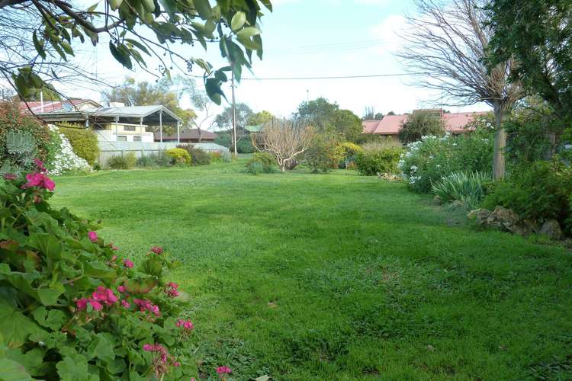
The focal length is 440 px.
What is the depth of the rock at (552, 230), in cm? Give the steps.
Edge pixels: (538, 231), (562, 231)
True size ≈ 33.4 cm
Apparent size = 562 - 538 = 24 px
Distance from the camera = focal length * true size / apparent size = 440 * 33.4 / 24 = 612.3 cm
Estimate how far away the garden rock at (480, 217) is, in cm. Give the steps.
Edge pixels: (466, 215), (490, 215)
True size ≈ 38.1 cm
Apparent size = 490 - 466 = 24 px
Distance from the camera = focal length * true size / apparent size = 440 * 38.1 / 24 = 698.5 cm
